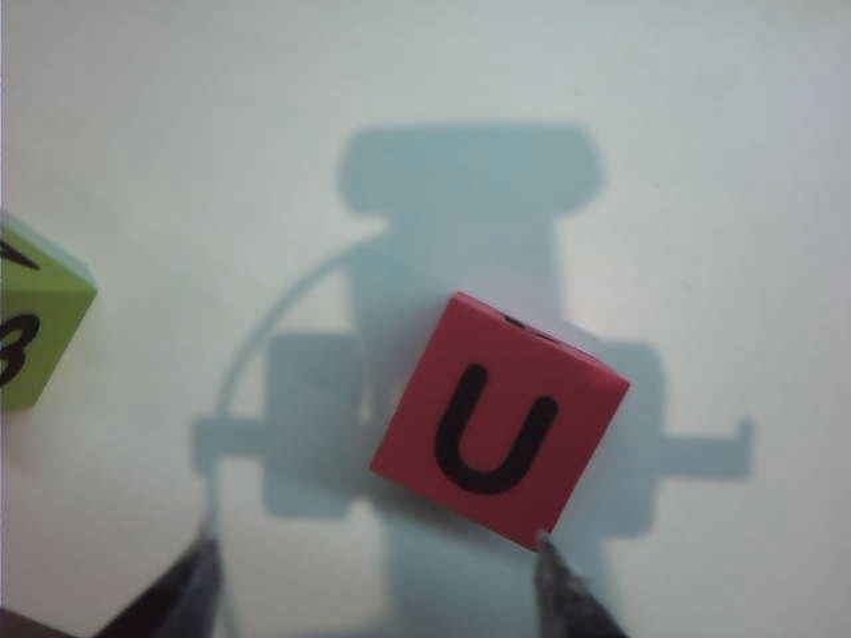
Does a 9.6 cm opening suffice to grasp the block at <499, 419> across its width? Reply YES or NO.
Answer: YES
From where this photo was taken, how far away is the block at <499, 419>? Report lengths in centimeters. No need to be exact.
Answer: 16 cm
